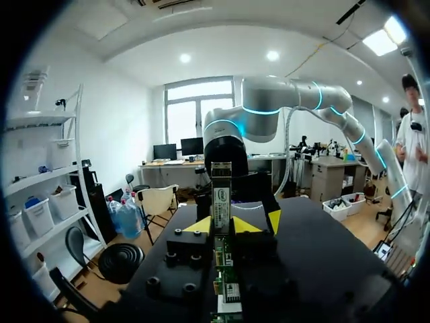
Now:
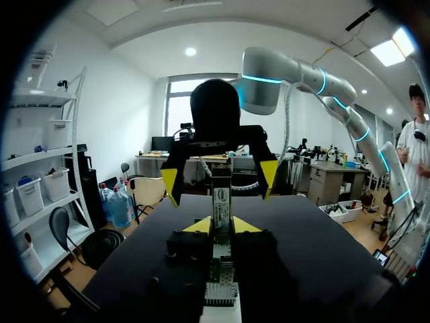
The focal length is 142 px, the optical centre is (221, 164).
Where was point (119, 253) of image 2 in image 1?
[145, 267]
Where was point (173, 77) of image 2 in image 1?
[169, 84]
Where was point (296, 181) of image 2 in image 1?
[299, 178]
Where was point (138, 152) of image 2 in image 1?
[141, 162]
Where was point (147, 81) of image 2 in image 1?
[143, 90]
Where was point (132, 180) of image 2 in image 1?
[140, 192]
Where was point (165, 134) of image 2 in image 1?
[166, 142]
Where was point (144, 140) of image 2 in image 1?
[145, 149]
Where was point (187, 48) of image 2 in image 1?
[181, 56]
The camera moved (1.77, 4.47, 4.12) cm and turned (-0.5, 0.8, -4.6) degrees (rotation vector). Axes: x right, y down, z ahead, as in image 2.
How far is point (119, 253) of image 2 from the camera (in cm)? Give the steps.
Same point in image 1: (145, 267)
Lens distortion: too large to triangulate
Estimated depth ≈ 22.6 cm
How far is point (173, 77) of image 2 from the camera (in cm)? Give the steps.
Same point in image 1: (169, 84)
Lens distortion: too large to triangulate
Estimated depth ≈ 281.5 cm
